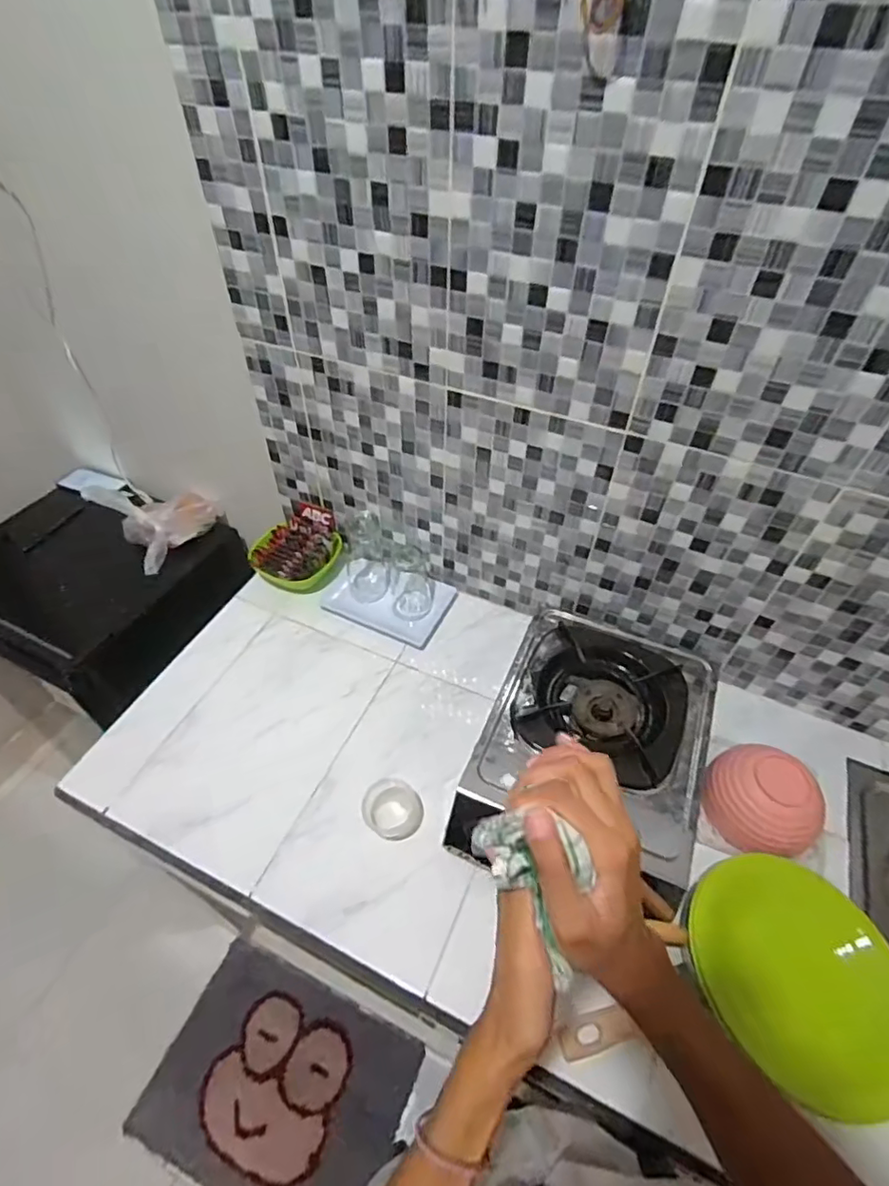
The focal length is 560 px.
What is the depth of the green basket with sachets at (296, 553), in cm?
103.2
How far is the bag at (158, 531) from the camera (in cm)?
111.7
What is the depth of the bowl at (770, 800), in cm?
72.5
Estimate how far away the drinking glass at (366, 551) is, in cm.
98.0
